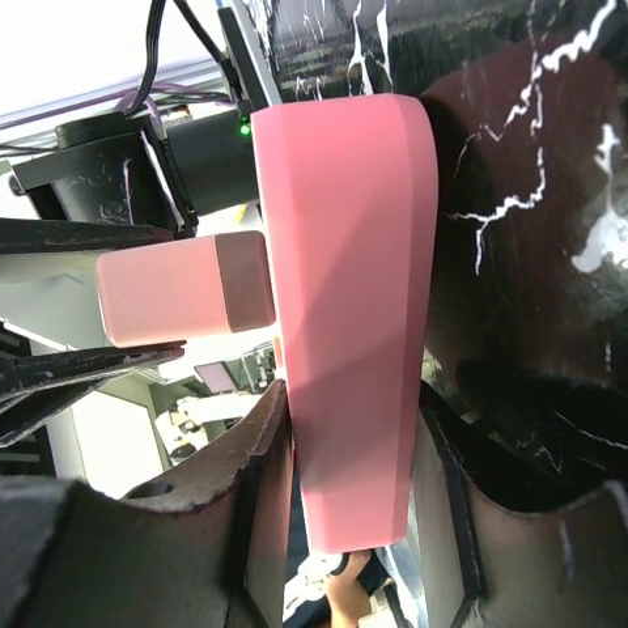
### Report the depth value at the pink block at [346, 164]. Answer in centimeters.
8.1

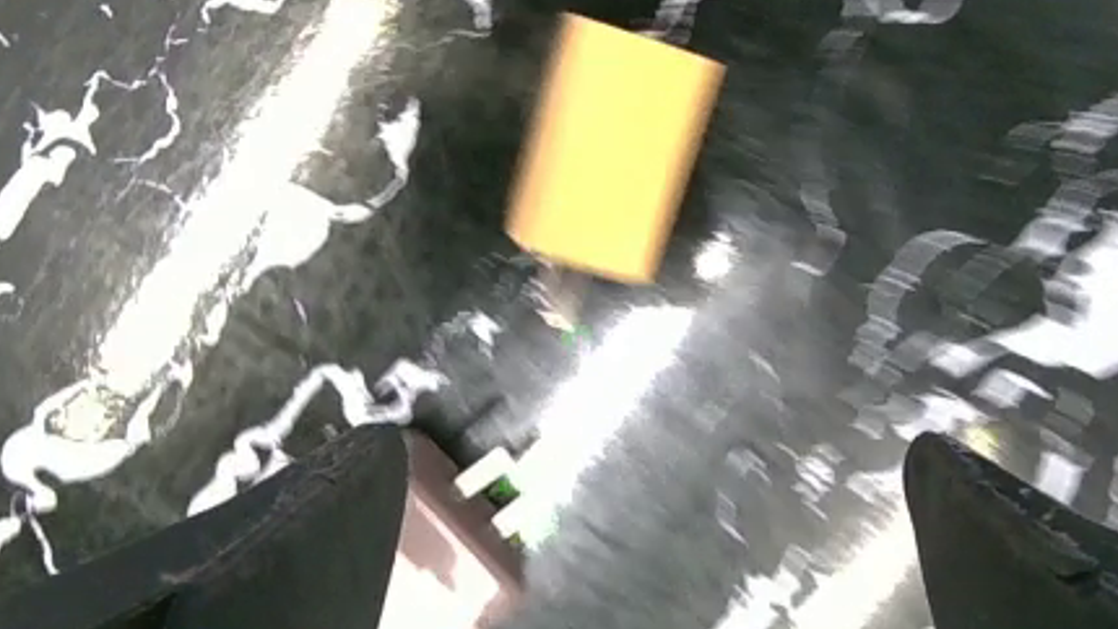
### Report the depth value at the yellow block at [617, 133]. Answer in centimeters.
17.5

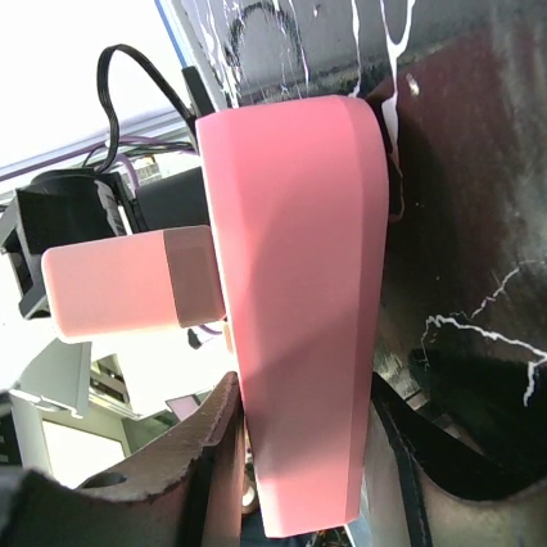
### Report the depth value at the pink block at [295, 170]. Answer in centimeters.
7.9

